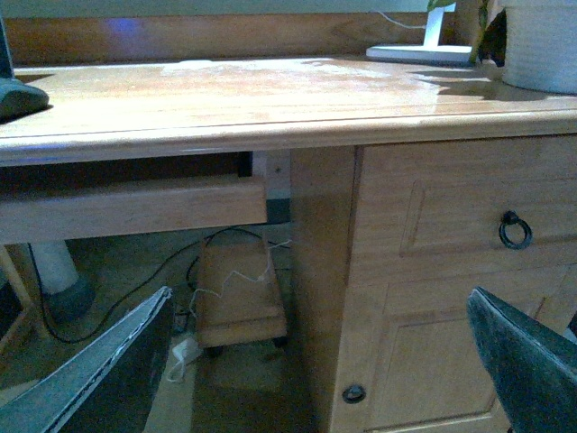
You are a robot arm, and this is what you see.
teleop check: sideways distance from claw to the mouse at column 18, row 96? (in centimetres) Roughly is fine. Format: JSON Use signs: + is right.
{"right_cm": -28}
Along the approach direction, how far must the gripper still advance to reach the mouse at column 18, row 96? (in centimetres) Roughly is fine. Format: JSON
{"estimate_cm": 29}
